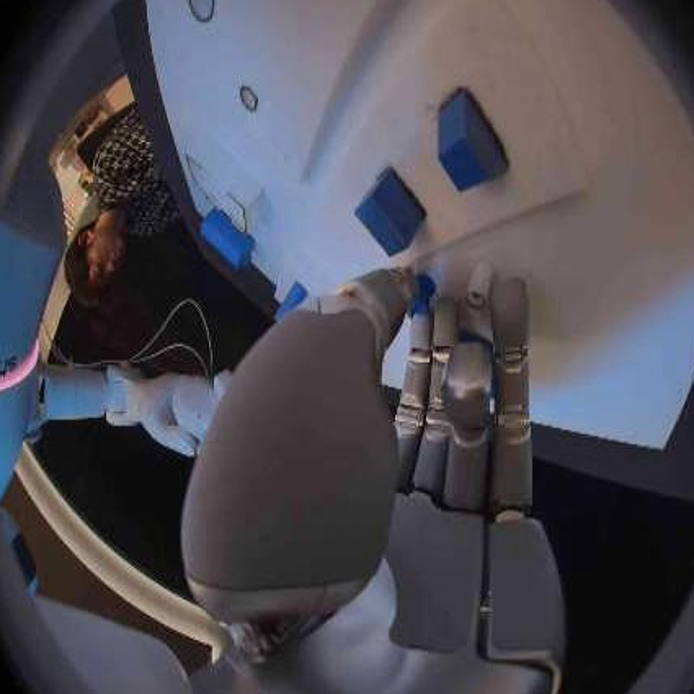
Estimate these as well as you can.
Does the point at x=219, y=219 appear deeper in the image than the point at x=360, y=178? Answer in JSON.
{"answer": true}
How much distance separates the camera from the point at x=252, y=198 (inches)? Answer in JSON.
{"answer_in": 5.6}
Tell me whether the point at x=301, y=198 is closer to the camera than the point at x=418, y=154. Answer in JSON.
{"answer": false}
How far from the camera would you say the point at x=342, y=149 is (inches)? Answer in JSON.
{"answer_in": 3.2}
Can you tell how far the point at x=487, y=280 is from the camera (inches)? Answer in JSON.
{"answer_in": 3.2}
